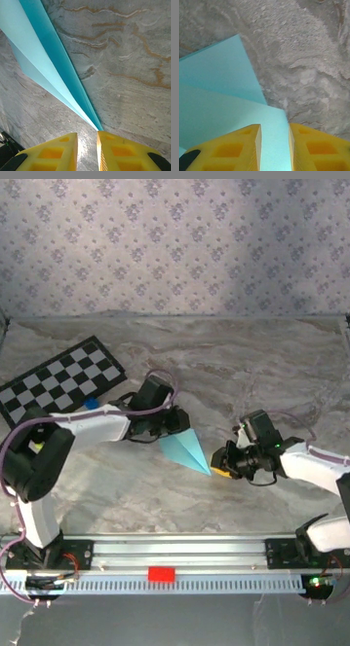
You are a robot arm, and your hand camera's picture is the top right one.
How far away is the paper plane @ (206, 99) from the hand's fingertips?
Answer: 4.7 centimeters
